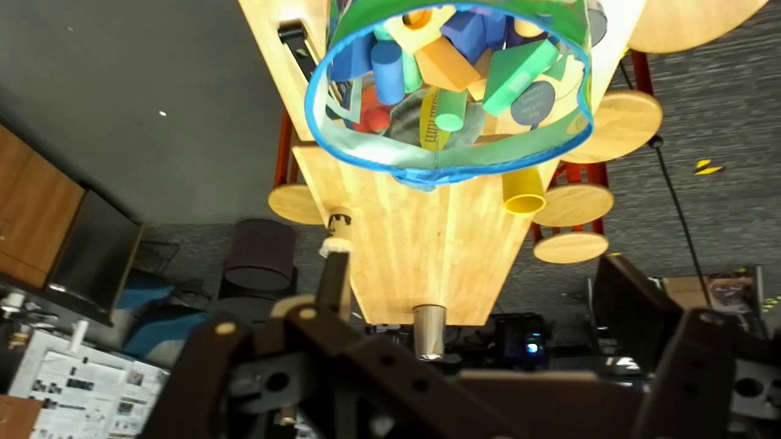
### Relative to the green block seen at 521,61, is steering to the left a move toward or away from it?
away from

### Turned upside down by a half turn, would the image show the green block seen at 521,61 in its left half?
yes

